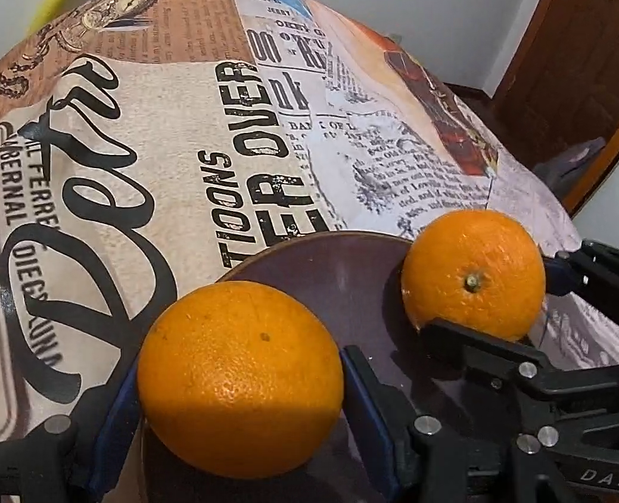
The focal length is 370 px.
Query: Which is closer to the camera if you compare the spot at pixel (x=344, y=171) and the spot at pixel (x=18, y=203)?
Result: The spot at pixel (x=18, y=203)
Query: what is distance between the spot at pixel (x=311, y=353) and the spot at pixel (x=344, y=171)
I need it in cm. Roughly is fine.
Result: 19 cm
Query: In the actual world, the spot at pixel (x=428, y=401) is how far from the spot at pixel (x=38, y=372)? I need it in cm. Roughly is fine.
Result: 17 cm
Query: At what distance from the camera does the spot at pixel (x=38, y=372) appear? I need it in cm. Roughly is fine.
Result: 11 cm
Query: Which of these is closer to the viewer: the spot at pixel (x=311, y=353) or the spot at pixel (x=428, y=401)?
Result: The spot at pixel (x=311, y=353)
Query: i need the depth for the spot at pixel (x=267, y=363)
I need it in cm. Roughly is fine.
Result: 9 cm
